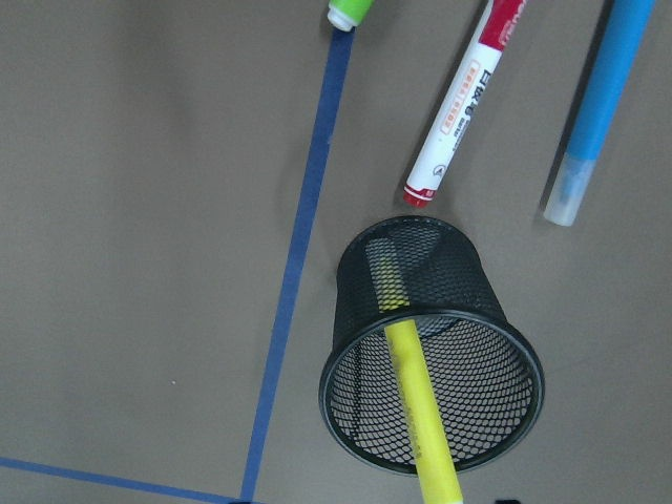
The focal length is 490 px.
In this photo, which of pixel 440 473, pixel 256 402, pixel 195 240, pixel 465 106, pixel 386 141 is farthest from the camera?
pixel 256 402

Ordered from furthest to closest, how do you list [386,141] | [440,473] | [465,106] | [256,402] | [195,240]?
[256,402] → [195,240] → [386,141] → [465,106] → [440,473]

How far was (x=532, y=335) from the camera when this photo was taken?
0.967ft

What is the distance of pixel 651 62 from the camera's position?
0.737 feet

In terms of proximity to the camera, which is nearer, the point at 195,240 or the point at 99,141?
the point at 99,141

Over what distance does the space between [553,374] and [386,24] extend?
0.756 feet

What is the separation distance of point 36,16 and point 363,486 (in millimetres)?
352

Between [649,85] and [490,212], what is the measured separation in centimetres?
9.3

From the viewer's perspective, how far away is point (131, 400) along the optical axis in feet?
1.082

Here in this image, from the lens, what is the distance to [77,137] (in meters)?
0.249

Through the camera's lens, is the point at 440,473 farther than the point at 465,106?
No

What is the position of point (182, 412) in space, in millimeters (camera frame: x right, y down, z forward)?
(-105, 108, 332)

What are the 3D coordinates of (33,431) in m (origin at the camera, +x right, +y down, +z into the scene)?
(-0.217, 0.127, 0.347)

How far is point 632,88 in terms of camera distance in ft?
0.754

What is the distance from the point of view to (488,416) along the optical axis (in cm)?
21.8

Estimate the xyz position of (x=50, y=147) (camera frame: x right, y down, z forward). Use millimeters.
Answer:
(-148, -55, 252)

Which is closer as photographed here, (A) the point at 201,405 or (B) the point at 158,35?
(B) the point at 158,35

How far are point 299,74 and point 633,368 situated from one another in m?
0.266

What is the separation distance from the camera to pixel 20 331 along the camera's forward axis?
30.7cm

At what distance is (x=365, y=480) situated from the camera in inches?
14.06

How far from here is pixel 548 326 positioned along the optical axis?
0.955ft

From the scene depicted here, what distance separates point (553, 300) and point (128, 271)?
248 mm

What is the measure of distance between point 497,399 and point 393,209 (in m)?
0.107
